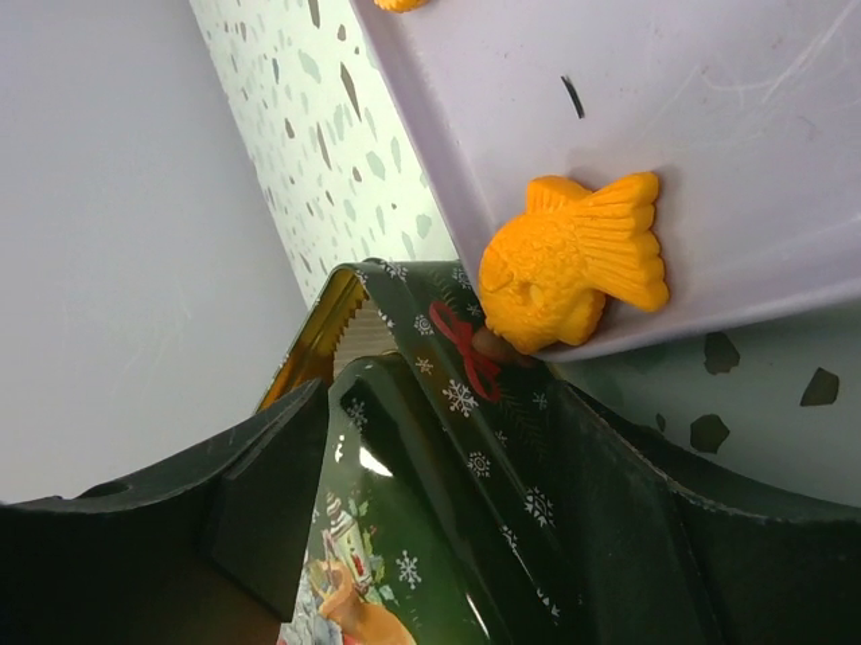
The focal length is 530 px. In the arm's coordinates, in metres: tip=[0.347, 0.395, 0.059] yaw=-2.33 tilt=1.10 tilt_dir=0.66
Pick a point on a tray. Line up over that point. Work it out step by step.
Tray: at (731, 97)
Spot straight below the gripper: (436, 394)
Gap right in the picture ~ 0.029 m
Gap up in the picture ~ 0.084 m
Picture right, in the arm's axes = (cos(yaw), sin(yaw)) = (cos(-2.33), sin(-2.33)) = (-0.688, -0.725)
Picture up, in the arm's axes = (-sin(yaw), cos(yaw)) = (0.725, -0.688)
Move = gap right * picture right + gap up * picture up = 0.029 * (-0.688, -0.725) + 0.084 * (0.725, -0.688) = (0.041, -0.079) m
Target = tip + move = (0.347, 0.395) + (0.041, -0.079) = (0.388, 0.316) m
Length of the move = sqrt(0.041**2 + (-0.079)**2) = 0.089 m
Lined up to begin with (within 0.02 m)? 0.089 >= 0.02, so no
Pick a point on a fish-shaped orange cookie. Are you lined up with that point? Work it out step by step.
Fish-shaped orange cookie: at (581, 245)
Spot straight below the gripper: (436, 394)
Gap right in the picture ~ 0.014 m
Gap up in the picture ~ 0.049 m
Picture right, in the arm's axes = (cos(yaw), sin(yaw)) = (cos(-2.33), sin(-2.33)) = (-0.688, -0.725)
Picture up, in the arm's axes = (-sin(yaw), cos(yaw)) = (0.725, -0.688)
Move = gap right * picture right + gap up * picture up = 0.014 * (-0.688, -0.725) + 0.049 * (0.725, -0.688) = (0.026, -0.044) m
Target = tip + move = (0.347, 0.395) + (0.026, -0.044) = (0.373, 0.351) m
Length of the move = sqrt(0.026**2 + (-0.044)**2) = 0.051 m
Lined up (within 0.02 m)? 0.051 >= 0.02, so no
